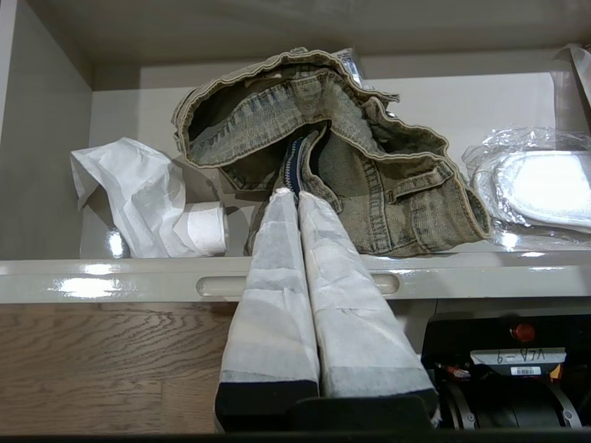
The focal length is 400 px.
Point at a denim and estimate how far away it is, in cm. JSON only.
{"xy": [357, 178], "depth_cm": 29.8}
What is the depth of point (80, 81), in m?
0.48
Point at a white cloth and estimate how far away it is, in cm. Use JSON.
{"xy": [142, 197], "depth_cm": 39.6}
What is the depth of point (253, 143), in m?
0.33
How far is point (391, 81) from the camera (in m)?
0.49
